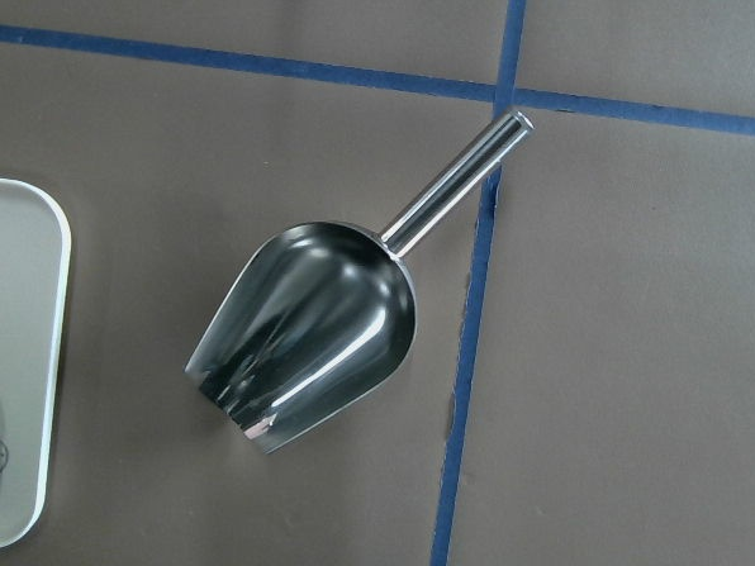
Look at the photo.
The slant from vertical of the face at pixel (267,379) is 77°.
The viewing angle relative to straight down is 7°.
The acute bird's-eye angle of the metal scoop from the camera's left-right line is 43°.
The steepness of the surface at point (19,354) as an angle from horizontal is 2°.
